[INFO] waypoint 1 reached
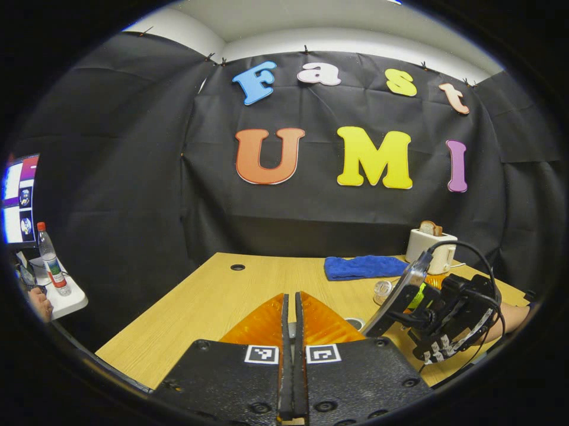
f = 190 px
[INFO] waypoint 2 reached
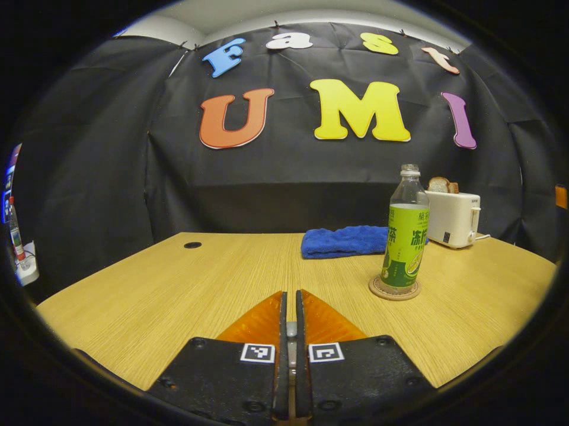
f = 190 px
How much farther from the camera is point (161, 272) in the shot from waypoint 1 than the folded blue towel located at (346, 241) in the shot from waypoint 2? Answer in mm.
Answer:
250 mm
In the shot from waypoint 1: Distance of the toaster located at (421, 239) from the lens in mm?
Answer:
About 571 mm
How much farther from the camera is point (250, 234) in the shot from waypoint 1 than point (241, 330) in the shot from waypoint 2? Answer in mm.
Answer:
697 mm
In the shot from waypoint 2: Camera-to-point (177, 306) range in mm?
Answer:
About 204 mm
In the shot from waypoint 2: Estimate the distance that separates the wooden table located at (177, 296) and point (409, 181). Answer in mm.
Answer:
About 380 mm
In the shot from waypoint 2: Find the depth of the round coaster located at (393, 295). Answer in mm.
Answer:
About 214 mm
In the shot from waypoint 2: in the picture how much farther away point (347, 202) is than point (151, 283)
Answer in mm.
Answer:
About 307 mm
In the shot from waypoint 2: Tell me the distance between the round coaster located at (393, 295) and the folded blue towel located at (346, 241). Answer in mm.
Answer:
About 204 mm
